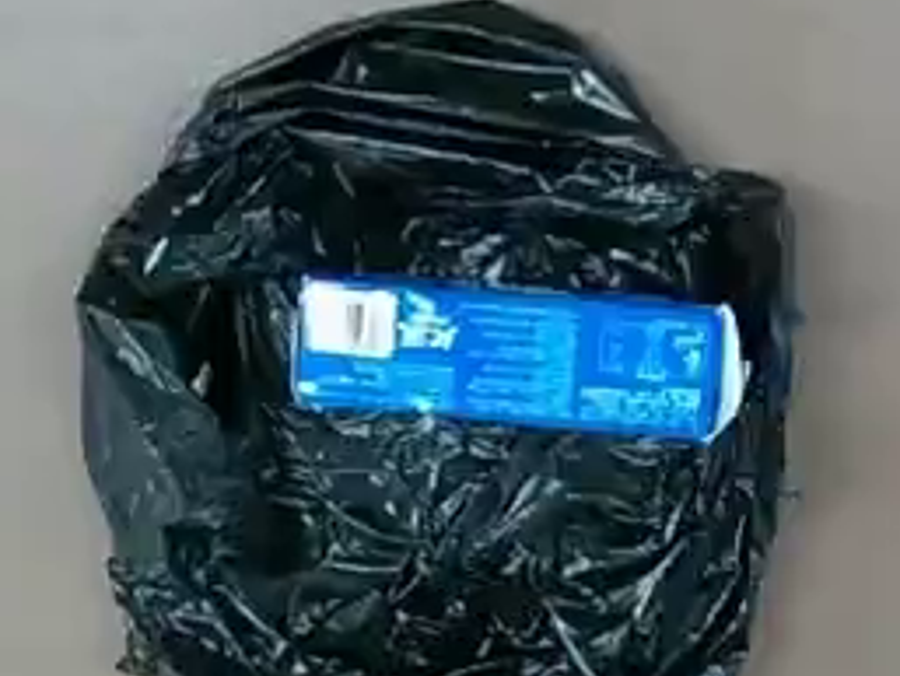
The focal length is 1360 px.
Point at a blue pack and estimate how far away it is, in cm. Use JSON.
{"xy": [383, 345], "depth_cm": 55.9}
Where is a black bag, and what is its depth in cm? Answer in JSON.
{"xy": [467, 632], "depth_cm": 64.7}
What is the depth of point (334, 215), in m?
0.59
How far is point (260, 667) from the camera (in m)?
0.64
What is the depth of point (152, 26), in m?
0.60
